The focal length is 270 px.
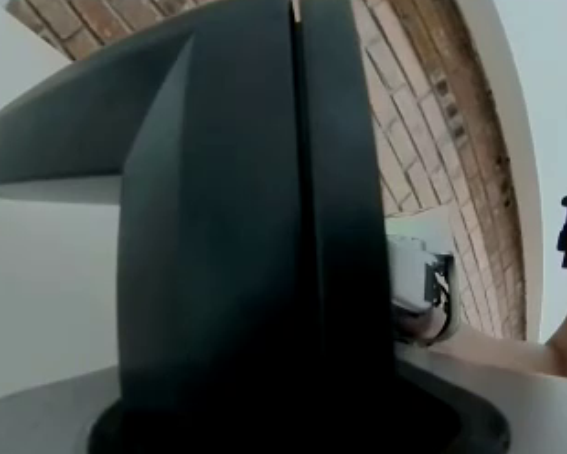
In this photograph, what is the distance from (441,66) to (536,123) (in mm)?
286

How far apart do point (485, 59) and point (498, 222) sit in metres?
0.577

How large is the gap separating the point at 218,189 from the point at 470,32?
29.62 inches

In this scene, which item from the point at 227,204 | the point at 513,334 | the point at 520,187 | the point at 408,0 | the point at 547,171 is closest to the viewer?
the point at 227,204

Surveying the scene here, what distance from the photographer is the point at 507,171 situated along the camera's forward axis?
733 millimetres

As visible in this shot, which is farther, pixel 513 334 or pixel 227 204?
pixel 513 334

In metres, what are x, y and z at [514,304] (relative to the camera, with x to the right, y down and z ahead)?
(1.147, 0.414, 1.113)

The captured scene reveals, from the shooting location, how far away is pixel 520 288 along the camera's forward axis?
1.062 m

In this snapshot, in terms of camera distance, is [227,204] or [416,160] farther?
[416,160]

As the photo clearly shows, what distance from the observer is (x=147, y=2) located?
379mm

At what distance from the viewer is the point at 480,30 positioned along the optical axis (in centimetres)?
44.3

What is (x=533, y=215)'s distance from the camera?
694 mm

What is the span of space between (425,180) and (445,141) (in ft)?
0.382

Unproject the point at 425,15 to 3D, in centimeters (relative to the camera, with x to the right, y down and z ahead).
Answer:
(32.7, -48.4, 48.4)

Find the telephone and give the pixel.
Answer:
(240, 215)

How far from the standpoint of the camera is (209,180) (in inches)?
3.37

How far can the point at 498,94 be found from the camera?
0.531m

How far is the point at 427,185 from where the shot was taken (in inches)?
26.69
